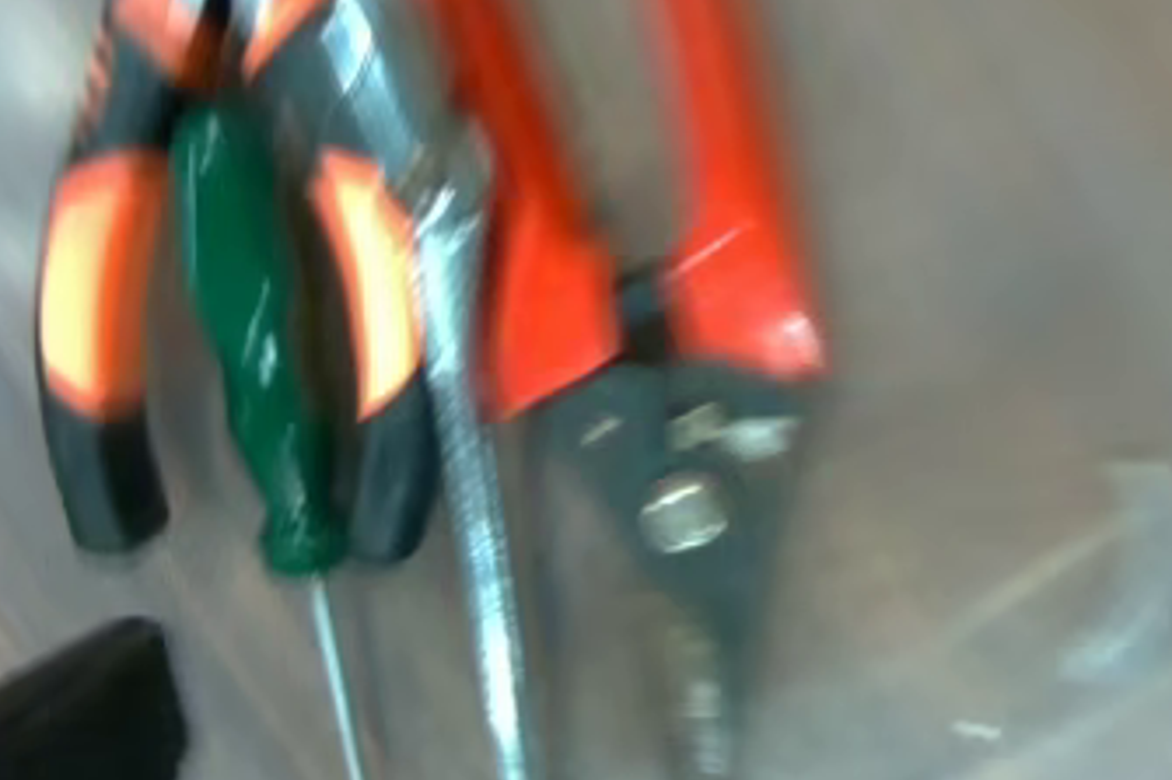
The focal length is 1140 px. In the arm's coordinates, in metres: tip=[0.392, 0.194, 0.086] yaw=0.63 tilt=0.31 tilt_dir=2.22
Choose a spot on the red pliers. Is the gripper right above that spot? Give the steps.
Red pliers: pixel (655, 362)
Where the gripper would land: (715, 429)
Error right in the image ~ -0.010 m
Error up in the image ~ 0.011 m
Image right, in the arm's axes = (cos(yaw), sin(yaw)) = (cos(0.63), sin(0.63)) = (0.808, 0.589)
Image up, in the arm's axes = (-sin(yaw), cos(yaw)) = (-0.589, 0.808)
Move = error right * image right + error up * image up = -0.010 * (0.808, 0.589) + 0.011 * (-0.589, 0.808) = (-0.015, 0.003) m
New position = tip + move = (0.392, 0.194) + (-0.015, 0.003) = (0.377, 0.197) m
Length of the move = sqrt((-0.015)**2 + 0.003**2) = 0.015 m
Lined up (within 0.02 m)? 0.015 < 0.02, so yes
